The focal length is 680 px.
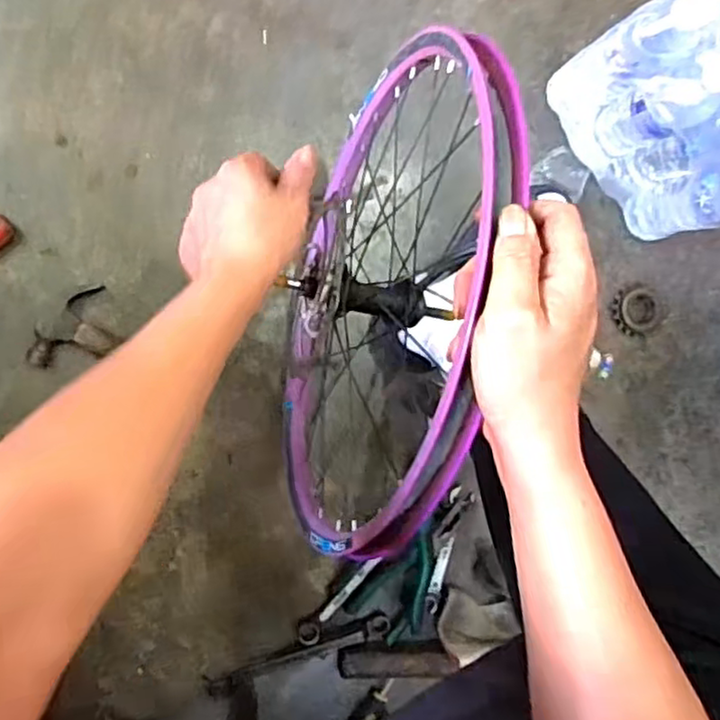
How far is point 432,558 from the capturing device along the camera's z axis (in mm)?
809

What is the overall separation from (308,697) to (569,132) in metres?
0.73

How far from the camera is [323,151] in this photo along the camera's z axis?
2.537 feet

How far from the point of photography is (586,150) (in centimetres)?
83.1

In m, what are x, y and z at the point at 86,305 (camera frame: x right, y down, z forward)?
(-0.296, -0.058, 0.701)

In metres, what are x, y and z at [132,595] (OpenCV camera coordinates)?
(-0.243, 0.250, 0.698)

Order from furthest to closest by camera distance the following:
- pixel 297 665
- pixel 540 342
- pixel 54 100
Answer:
pixel 297 665
pixel 54 100
pixel 540 342

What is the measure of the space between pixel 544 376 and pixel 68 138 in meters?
0.59

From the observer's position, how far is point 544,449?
1.161ft

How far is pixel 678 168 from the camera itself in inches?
30.02

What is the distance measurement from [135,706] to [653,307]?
0.76 metres

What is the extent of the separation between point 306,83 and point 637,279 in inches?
18.41

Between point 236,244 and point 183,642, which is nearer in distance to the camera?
point 236,244

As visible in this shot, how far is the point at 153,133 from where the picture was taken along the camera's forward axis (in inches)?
28.29

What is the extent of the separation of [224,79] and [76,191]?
8.14 inches

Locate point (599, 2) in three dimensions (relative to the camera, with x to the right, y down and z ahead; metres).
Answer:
(0.288, -0.436, 0.855)

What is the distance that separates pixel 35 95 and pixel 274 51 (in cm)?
26.6

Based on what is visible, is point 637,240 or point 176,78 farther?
point 637,240

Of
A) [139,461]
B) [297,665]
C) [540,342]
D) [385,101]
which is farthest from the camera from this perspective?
[297,665]

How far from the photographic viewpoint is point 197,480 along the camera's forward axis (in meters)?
0.73

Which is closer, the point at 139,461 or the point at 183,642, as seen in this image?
the point at 139,461

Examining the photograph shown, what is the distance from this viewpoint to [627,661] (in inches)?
13.56

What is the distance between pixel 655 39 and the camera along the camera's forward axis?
0.68m
